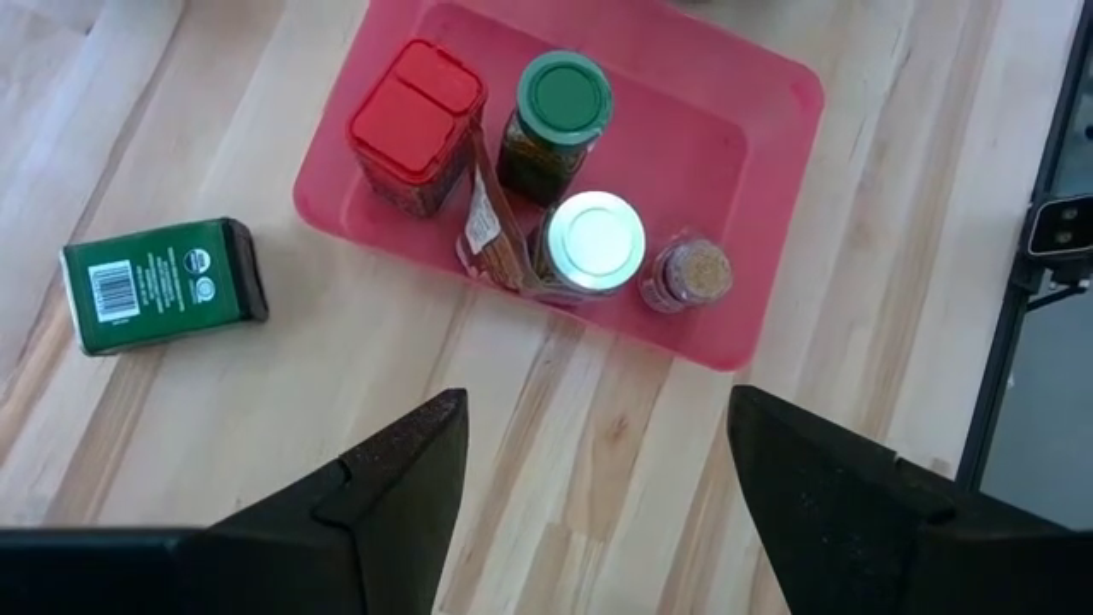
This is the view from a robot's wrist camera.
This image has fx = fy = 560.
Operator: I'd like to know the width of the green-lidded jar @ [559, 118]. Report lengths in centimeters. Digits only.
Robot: 3.8
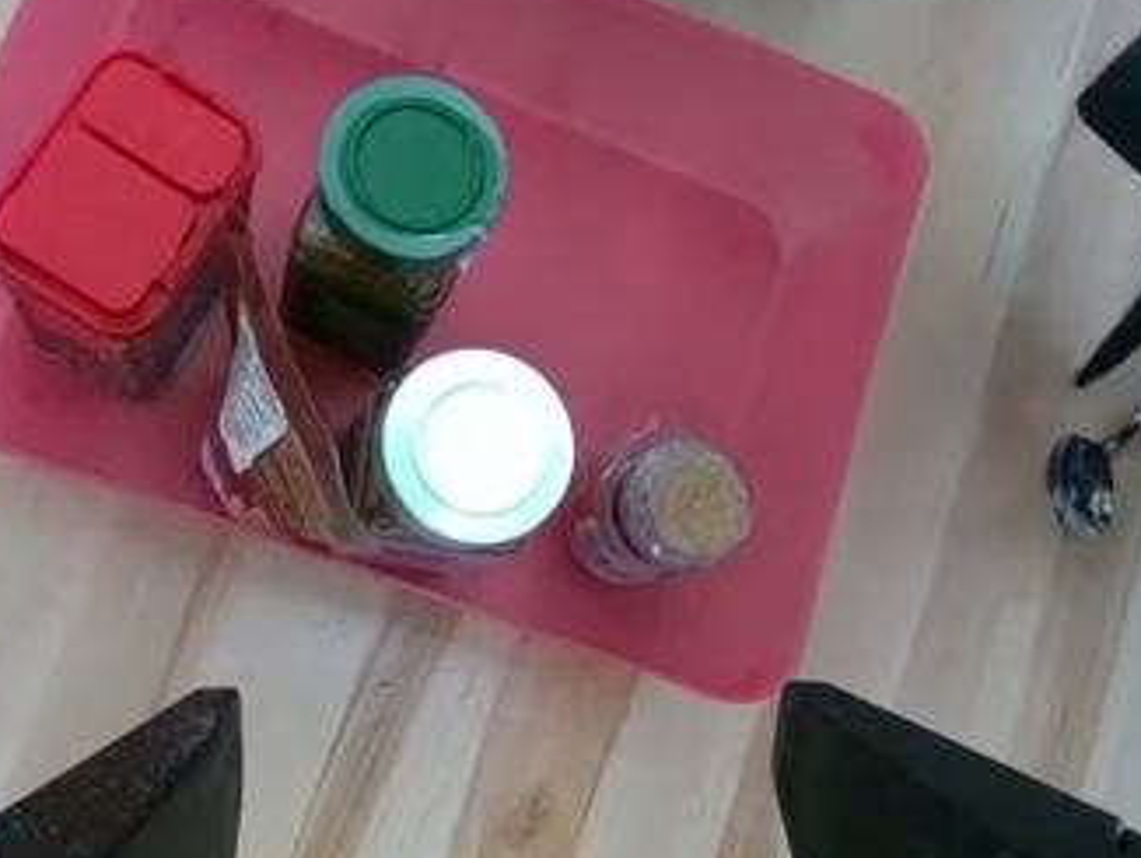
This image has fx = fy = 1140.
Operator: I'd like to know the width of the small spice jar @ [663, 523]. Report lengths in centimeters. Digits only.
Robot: 3.7
